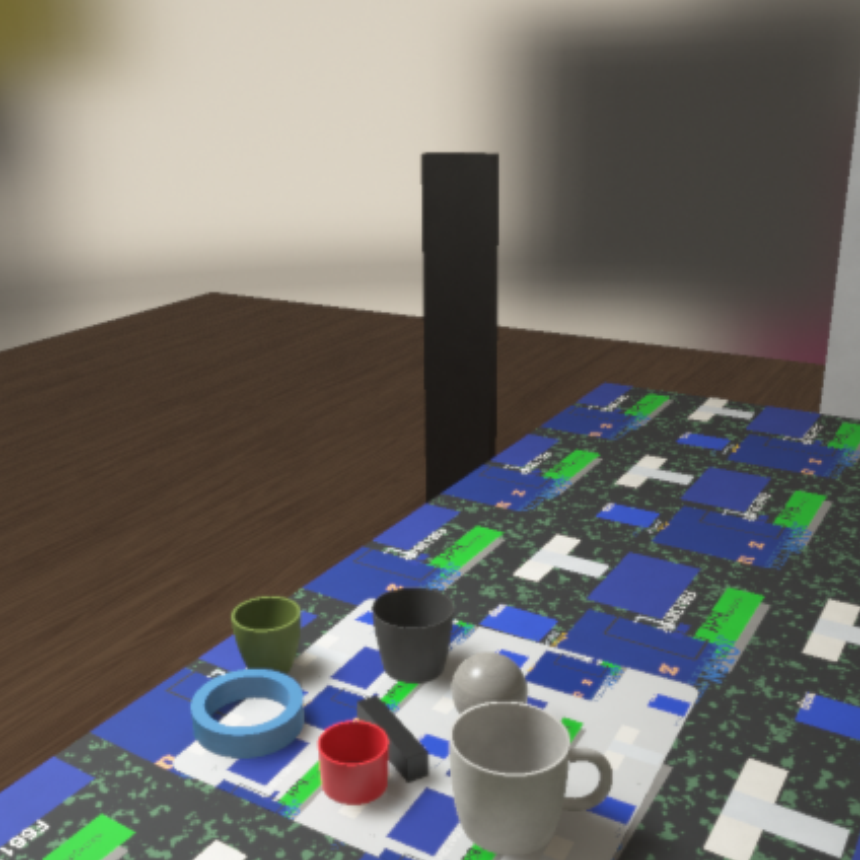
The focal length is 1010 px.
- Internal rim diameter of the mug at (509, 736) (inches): 3.3
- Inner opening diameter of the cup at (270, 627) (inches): 2.4
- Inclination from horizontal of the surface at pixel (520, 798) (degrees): 88
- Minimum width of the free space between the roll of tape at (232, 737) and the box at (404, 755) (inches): 1.9
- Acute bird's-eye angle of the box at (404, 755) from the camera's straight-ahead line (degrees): 30
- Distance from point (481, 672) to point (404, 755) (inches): 3.9
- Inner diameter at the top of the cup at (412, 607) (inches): 3.0
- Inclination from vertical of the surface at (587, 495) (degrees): 90
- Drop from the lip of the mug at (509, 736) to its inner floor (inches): 2.9
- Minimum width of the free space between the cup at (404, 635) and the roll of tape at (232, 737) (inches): 3.5
